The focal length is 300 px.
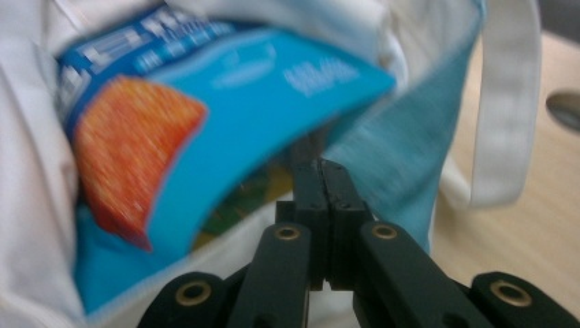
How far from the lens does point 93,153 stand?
0.468 ft

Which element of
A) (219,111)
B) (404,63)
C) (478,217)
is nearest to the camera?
(219,111)

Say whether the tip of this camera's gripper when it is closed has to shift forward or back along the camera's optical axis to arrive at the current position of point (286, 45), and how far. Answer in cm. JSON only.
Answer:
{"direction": "forward", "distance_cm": 4.4}

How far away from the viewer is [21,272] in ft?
0.36

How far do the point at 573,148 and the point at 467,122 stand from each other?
0.08 m

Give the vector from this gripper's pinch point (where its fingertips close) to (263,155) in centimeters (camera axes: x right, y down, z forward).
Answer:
(-1.8, -1.0, -0.8)

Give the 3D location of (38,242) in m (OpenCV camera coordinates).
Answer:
(-0.099, 0.031, 0.117)

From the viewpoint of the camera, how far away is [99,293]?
130 mm

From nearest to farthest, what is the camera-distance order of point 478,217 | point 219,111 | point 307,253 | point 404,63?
point 307,253
point 219,111
point 404,63
point 478,217

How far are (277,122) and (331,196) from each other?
0.04 meters

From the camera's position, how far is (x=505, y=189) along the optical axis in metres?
0.15

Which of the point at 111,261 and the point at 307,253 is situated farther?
the point at 111,261

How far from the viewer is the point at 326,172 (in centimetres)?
9.6

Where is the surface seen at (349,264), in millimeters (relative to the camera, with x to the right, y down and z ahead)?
(16, 26, 77)

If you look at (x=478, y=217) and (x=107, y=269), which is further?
(x=478, y=217)

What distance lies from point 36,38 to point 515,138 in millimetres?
281

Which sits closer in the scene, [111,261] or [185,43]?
[111,261]

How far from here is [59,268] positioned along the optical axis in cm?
12.1

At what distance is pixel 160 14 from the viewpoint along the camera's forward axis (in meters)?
0.20

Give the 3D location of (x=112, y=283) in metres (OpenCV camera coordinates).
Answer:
(-0.078, 0.053, 0.130)

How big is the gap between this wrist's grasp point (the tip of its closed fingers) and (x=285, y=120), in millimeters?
25

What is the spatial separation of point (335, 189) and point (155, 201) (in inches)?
2.80

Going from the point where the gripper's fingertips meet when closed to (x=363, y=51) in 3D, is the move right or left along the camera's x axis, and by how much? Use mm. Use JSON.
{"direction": "right", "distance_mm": 28}

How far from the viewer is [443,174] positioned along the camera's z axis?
0.20 metres

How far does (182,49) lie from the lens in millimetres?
160

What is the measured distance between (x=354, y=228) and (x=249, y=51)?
4.48 inches

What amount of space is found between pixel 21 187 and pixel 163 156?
6.2cm
